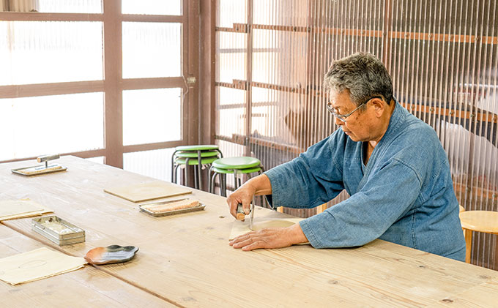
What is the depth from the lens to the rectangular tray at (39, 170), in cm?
288.5
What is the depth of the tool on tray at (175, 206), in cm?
230.5
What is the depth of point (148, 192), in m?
2.547
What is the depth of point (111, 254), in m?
1.794
